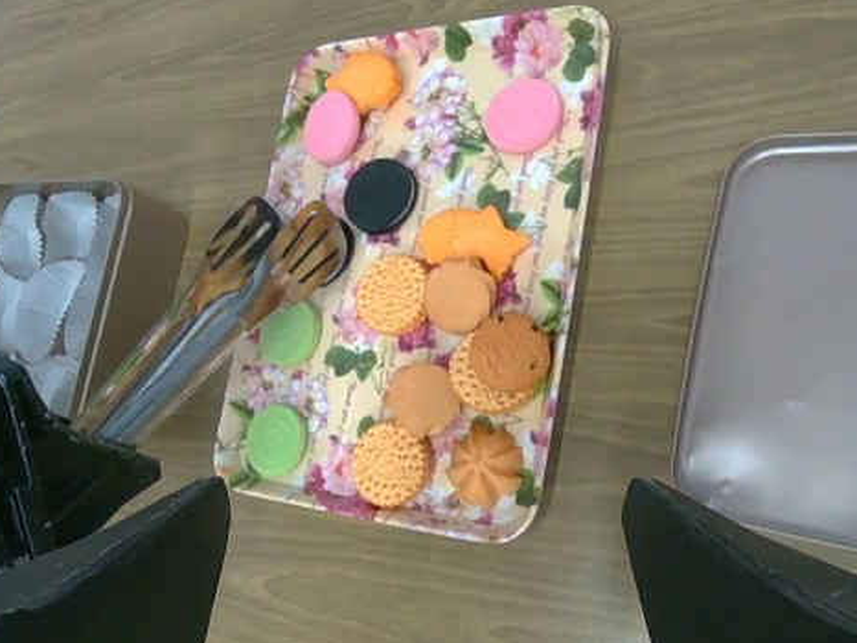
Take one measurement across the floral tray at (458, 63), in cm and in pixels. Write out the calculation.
Actual size ≈ 29.6 cm
Edge pixels: (368, 518), (467, 23)
Size in pixels = √((467 − 368)² + (518 − 23)²) = 505 px
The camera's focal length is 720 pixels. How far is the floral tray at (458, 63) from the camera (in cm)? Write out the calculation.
Depth = focal length × actual size ÷ size in pixels = 720 × 29.6 ÷ 505 = 42.2 cm
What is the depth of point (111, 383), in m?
0.38
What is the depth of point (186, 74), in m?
0.55
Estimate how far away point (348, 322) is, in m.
0.43
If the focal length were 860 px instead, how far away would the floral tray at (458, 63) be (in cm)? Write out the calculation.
Depth = focal length × actual size ÷ size in pixels = 860 × 29.6 ÷ 505 = 50.4 cm
